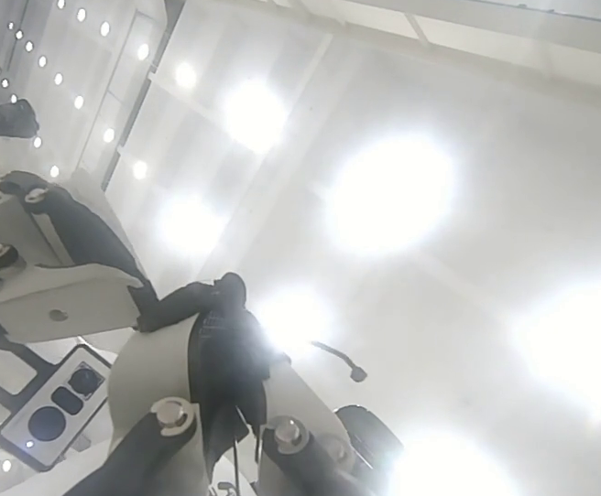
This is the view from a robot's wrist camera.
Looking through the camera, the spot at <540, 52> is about 360.4 centimeters away.
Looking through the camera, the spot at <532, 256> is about 357.0 centimeters away.
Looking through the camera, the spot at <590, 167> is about 351.6 centimeters away.
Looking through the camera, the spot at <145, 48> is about 586.6 centimeters away.
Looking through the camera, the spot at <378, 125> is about 446.0 centimeters away.
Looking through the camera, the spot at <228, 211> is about 497.6 centimeters away.
